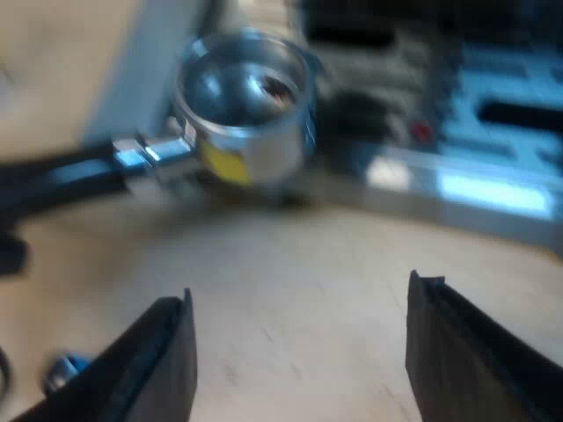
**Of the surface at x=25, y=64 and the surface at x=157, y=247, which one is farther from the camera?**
the surface at x=25, y=64

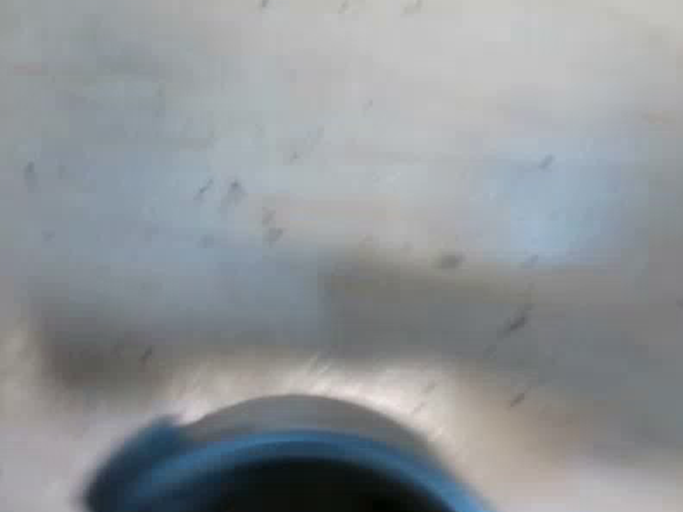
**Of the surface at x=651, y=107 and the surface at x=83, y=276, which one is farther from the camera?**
the surface at x=83, y=276

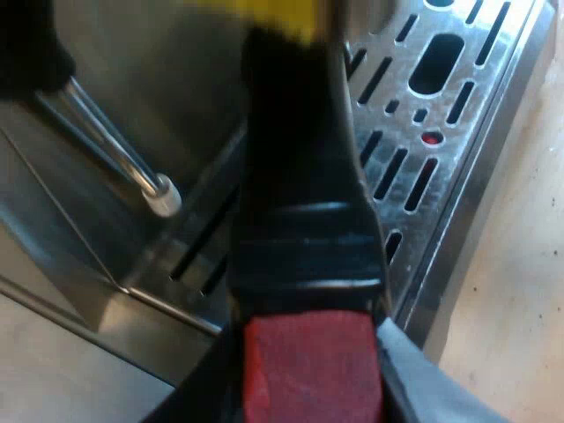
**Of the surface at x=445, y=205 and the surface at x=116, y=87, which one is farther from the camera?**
the surface at x=445, y=205

